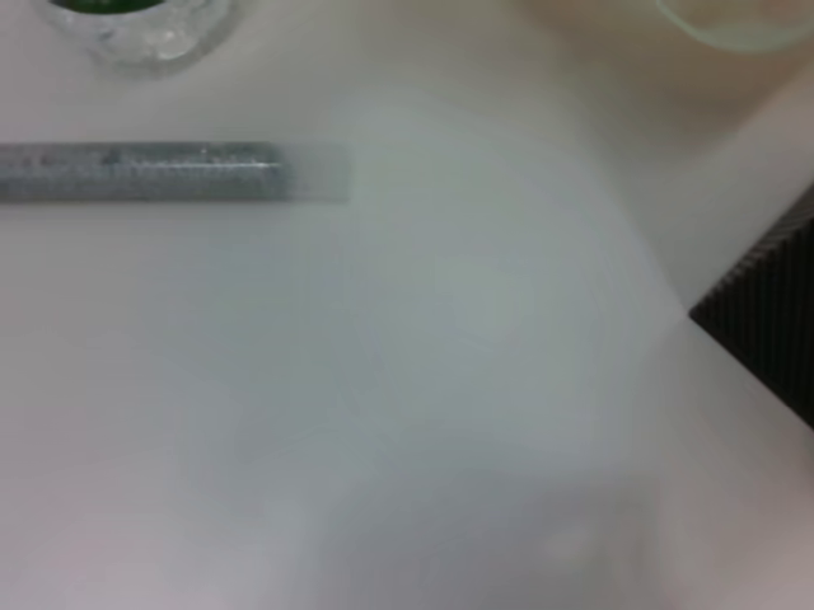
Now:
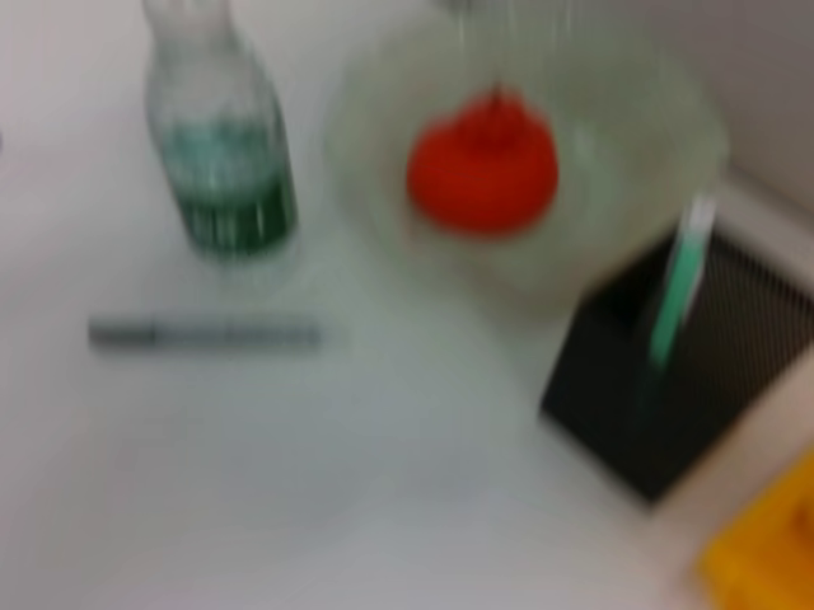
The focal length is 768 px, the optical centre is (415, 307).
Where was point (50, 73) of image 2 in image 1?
out of view
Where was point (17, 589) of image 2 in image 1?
out of view
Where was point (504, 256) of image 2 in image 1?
out of view
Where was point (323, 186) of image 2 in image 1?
out of view
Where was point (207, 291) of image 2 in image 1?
[71, 65]
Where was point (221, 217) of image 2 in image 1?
out of view
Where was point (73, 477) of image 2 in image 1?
out of view
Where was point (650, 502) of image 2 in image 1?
out of view
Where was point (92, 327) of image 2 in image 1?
out of view
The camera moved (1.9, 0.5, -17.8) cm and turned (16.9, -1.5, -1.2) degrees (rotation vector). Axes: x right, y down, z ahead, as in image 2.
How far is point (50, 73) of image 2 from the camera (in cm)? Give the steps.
Same point in image 1: out of view, so can't triangulate
Depth ≈ 51.7 cm
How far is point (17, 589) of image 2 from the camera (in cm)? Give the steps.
Same point in image 1: out of view, so can't triangulate
Depth ≈ 32.8 cm
